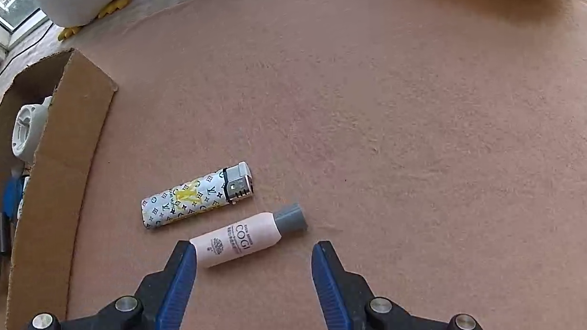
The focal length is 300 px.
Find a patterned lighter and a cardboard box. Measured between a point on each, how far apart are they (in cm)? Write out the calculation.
Patterned lighter: at (226, 186), depth ≈ 18.5 cm
Cardboard box: at (32, 285), depth ≈ 17.2 cm
Offset in the image plane ≈ 17.7 cm
Depth offset = 18.5 − 17.2 = 1.3 cm
Total distance = √(offset in the image plane² + depth offset²) = √(17.7² + 1.3²) = 17.7 cm
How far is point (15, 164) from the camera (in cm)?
28.8
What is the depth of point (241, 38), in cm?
23.8
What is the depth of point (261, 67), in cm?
22.0
